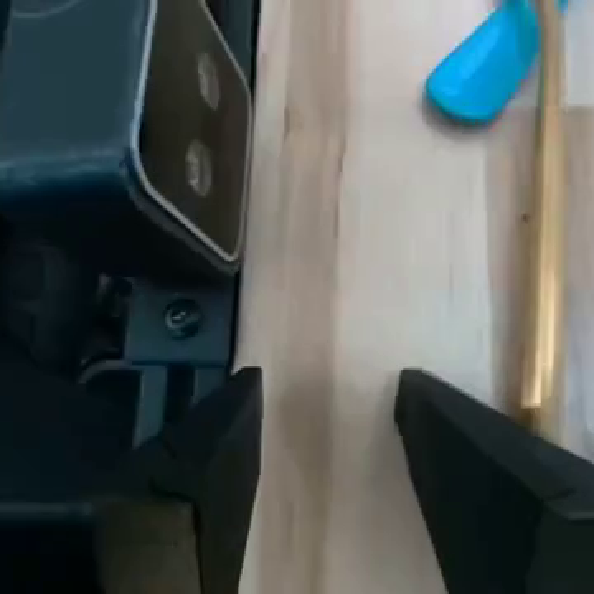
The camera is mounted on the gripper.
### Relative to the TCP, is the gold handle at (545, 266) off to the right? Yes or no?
Yes.

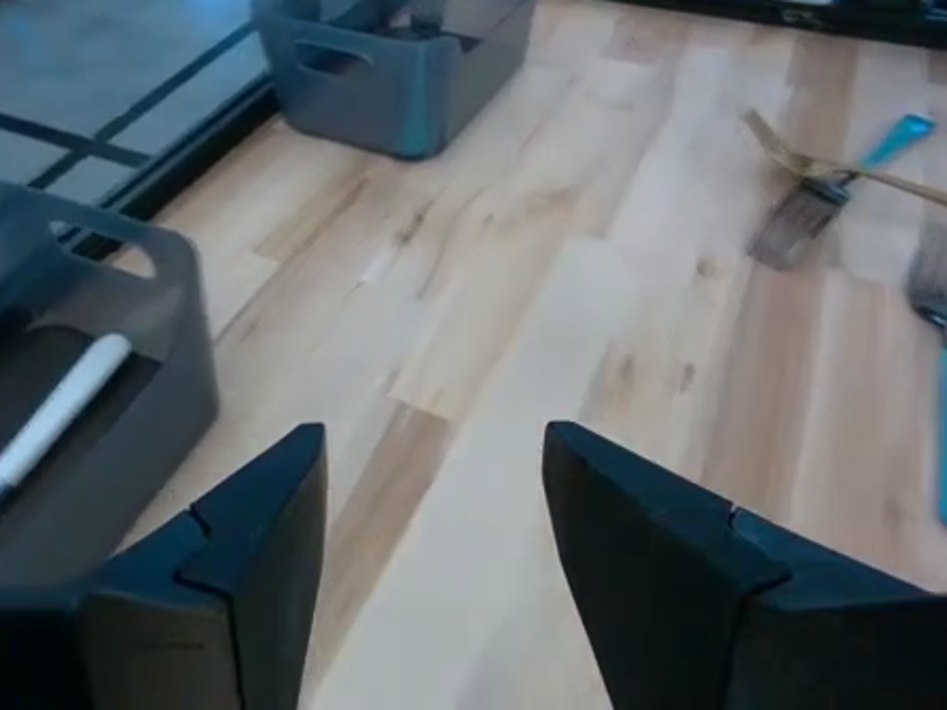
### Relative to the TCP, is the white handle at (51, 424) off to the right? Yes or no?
No.

